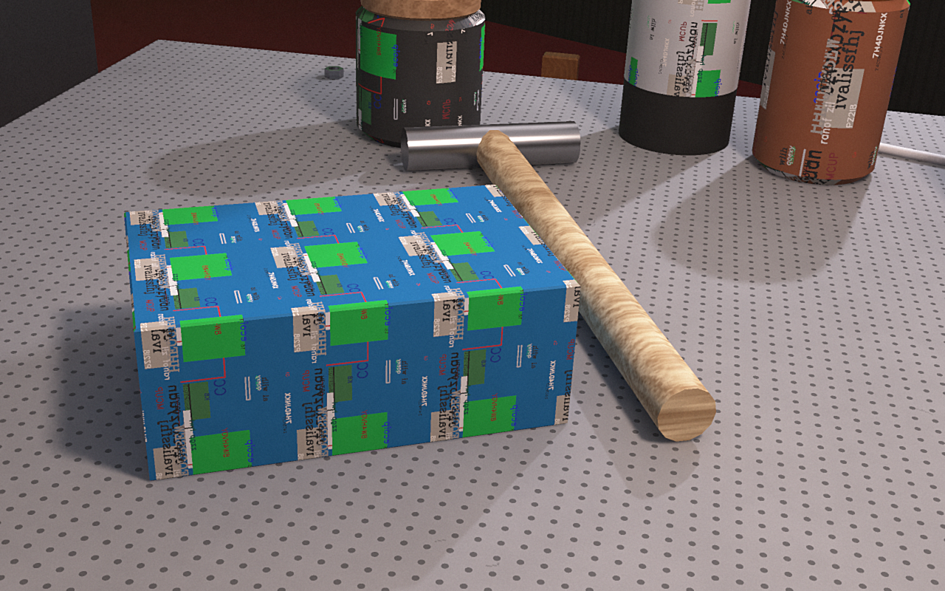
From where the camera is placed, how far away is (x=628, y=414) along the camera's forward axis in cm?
47.3

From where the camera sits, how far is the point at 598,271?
535 mm

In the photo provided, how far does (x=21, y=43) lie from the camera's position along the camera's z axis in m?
0.87

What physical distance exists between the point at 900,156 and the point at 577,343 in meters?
0.36

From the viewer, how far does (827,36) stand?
0.67 meters

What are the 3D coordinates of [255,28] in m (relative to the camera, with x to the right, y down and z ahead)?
(-0.716, -0.883, 3.771)

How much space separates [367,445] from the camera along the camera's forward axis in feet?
1.44

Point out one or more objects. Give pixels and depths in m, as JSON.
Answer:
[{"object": "nut", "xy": [334, 72], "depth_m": 0.873}]

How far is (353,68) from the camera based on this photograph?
90.4 cm

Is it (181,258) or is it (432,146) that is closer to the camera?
(181,258)

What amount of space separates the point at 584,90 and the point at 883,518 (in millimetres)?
522

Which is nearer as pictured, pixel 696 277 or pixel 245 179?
pixel 696 277

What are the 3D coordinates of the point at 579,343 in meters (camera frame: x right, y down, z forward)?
(0.049, 0.022, 0.525)

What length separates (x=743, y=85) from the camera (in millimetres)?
3420

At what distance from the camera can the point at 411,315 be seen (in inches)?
16.52

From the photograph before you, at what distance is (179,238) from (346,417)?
102 millimetres

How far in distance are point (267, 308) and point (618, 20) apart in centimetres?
341.7

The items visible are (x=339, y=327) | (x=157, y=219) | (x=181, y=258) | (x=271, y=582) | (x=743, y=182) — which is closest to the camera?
(x=271, y=582)
